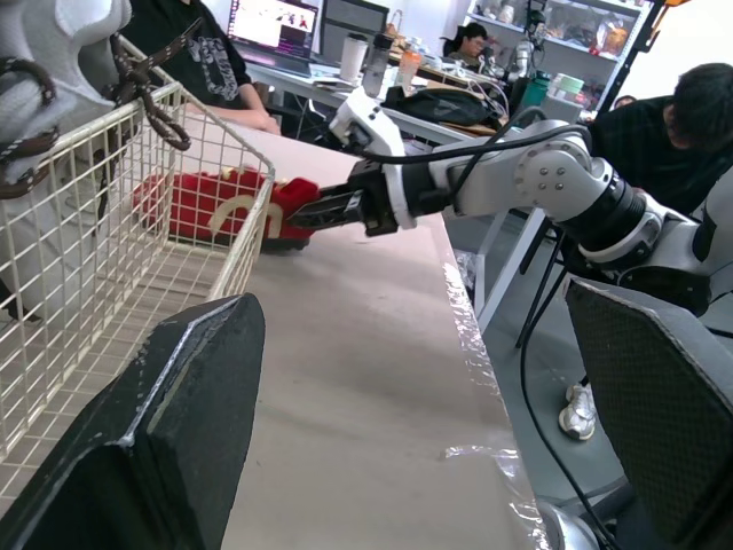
Is the spot at 141,383 farther from the camera than the shoe at 211,204, or is it the other way around?
a) the spot at 141,383 b) the shoe at 211,204
b
Work out how far the spot at 333,362 is from the camera's viewpoint.
a) 26in b) 13in c) 6in d) 55in
b
Which is nearer in depth, the spot at 199,62 or the spot at 433,454?
a) the spot at 433,454 b) the spot at 199,62
a
Estimate depth: the spot at 56,164.
a) 3in b) 7in c) 5in d) 10in
b
Has the spot at 377,382 got more than 20in of space between it and the camera?
a) Yes b) No
b
Judging from the image, how far is the spot at 56,164 from the shoe at 211,204?
a) 7in b) 4in
a
depth from camera for the spot at 504,155
a) 8in b) 5in c) 13in
c
